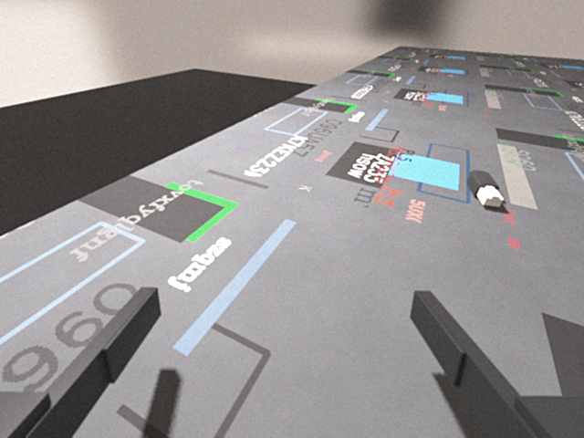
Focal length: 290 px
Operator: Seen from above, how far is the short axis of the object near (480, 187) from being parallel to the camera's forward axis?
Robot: 77 degrees.
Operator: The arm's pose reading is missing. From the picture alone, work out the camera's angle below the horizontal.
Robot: 36 degrees.
